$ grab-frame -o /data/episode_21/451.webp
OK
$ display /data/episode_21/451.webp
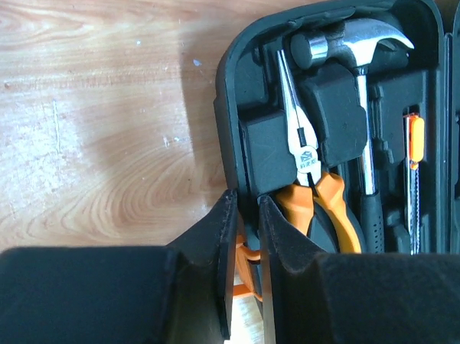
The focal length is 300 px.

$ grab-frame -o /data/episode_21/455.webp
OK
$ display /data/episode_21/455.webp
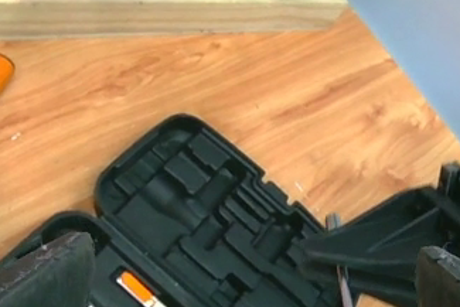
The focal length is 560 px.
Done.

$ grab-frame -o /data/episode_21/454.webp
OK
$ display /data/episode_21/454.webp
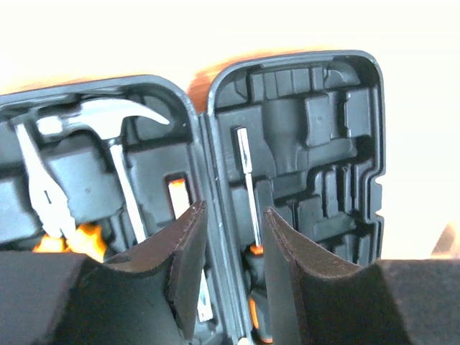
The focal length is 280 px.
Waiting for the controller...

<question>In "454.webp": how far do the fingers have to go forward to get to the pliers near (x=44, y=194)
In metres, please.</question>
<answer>About 0.016m</answer>
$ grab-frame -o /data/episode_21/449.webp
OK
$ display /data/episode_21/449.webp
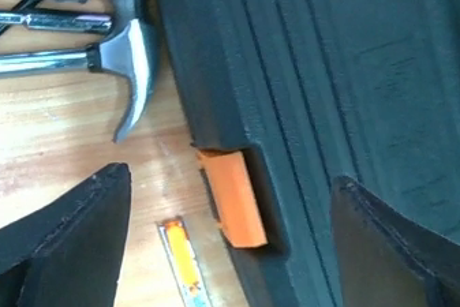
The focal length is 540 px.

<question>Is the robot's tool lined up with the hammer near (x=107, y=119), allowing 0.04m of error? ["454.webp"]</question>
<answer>No</answer>
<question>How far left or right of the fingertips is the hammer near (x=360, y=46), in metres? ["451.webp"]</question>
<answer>0.059m right</answer>
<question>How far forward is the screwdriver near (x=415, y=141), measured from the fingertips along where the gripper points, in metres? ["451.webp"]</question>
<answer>About 0.051m</answer>
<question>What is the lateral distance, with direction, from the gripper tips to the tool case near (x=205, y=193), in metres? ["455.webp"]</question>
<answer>0.052m left</answer>
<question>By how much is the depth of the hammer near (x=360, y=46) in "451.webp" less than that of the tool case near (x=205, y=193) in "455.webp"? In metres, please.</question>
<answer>0.370m</answer>
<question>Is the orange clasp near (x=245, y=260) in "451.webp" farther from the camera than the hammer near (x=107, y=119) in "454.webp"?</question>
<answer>No</answer>
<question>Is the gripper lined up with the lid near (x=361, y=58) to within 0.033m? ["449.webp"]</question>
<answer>No</answer>
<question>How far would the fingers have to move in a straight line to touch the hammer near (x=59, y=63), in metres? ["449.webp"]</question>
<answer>About 0.107m</answer>
